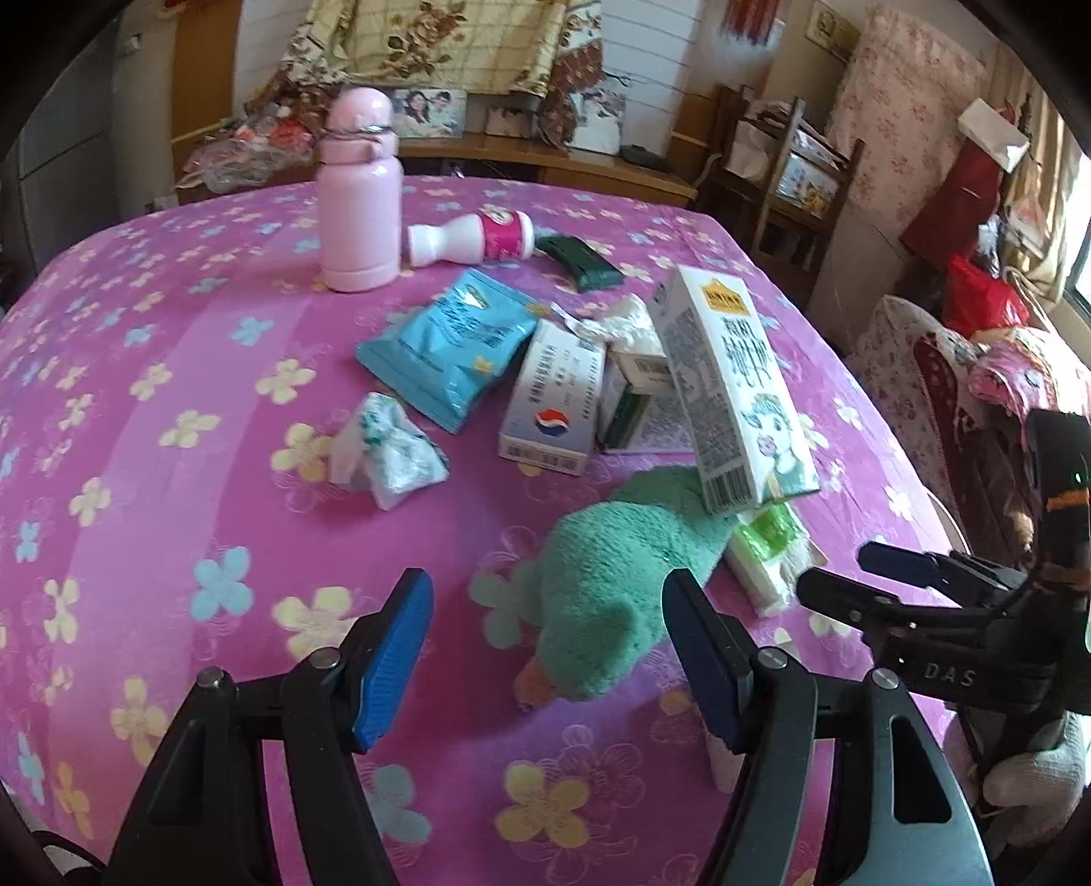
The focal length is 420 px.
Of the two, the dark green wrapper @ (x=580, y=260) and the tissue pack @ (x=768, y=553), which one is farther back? The dark green wrapper
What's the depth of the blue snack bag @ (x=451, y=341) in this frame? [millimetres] 231 millimetres
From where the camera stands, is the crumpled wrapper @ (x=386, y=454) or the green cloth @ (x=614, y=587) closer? The green cloth
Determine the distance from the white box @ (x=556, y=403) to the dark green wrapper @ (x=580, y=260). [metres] 0.213 metres
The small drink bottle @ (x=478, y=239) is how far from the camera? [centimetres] 32.1 centimetres
